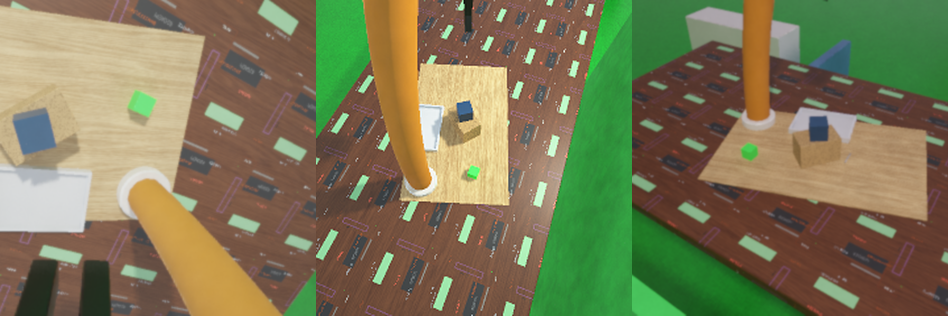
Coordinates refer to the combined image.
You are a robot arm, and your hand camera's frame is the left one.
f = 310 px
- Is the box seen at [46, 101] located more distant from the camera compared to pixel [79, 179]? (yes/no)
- No
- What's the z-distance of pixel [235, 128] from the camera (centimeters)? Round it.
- 57 cm
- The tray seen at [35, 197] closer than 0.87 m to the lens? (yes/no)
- Yes
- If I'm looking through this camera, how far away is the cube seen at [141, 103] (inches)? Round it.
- 18 in
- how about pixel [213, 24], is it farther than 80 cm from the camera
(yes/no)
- No
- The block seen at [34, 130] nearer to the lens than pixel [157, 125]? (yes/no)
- Yes
